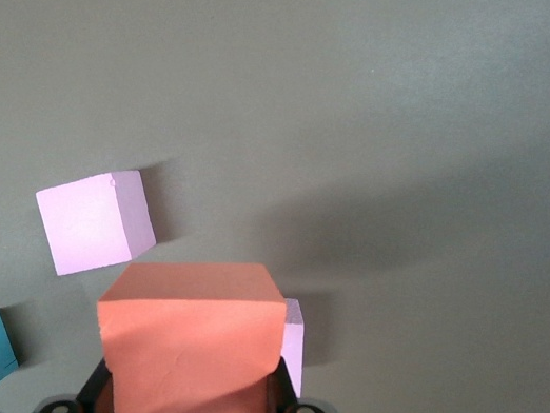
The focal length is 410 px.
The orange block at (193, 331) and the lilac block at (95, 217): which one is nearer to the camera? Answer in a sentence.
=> For the orange block at (193, 331) versus the lilac block at (95, 217), closer to the camera is the orange block.
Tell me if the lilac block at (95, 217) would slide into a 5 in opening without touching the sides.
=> yes
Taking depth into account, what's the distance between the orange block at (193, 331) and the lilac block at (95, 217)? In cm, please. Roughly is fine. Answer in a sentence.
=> The orange block at (193, 331) and the lilac block at (95, 217) sit about 18 cm from each other.
